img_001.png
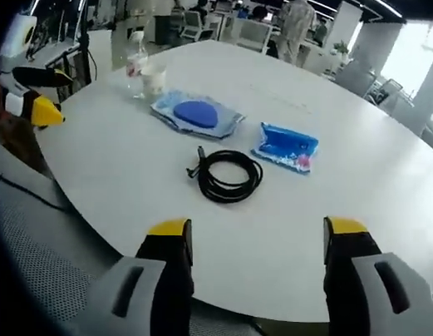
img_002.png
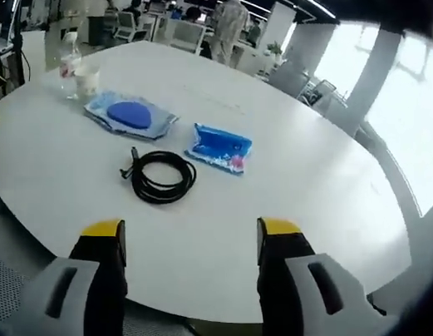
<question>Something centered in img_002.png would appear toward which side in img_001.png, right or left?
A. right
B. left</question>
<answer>A.</answer>
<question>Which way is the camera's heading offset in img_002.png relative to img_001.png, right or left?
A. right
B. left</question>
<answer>A.</answer>
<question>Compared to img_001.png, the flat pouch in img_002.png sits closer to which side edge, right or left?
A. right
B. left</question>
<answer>B.</answer>
